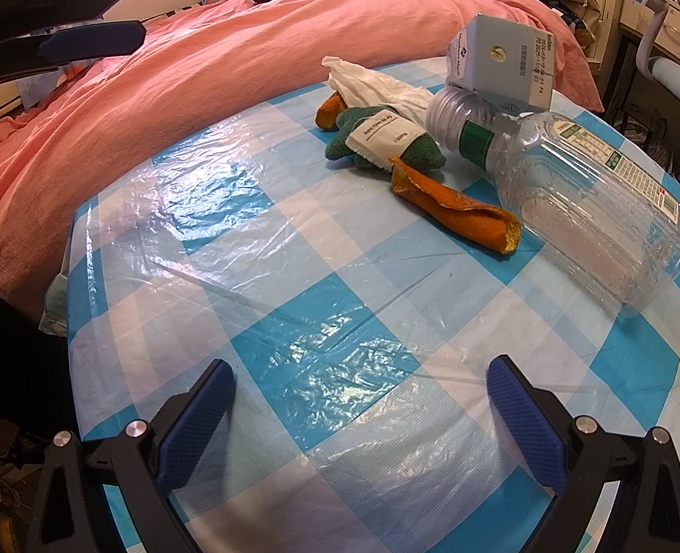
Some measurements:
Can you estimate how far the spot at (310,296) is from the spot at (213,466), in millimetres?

roughly 81 mm

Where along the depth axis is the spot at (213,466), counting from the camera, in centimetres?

roughly 9.3 cm

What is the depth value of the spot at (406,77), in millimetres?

roughly 252 mm

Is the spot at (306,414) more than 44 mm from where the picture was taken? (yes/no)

yes

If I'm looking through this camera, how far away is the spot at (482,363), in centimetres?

roughly 10.8 cm

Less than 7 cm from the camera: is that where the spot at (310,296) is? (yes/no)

no

